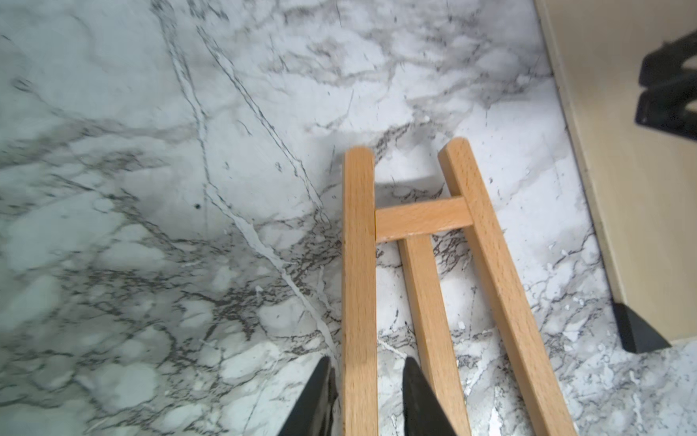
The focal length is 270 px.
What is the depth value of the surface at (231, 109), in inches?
The camera is separated from the surface at (231, 109) by 7.3in.
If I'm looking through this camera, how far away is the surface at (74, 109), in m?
The surface at (74, 109) appears at a camera distance of 0.174m.
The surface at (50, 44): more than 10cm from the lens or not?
Yep.
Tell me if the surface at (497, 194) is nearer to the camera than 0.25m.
Yep.
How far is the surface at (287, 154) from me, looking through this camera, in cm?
The surface at (287, 154) is at a depth of 18.5cm.
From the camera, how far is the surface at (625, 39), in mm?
Measured from the camera, the surface at (625, 39) is 247mm away.
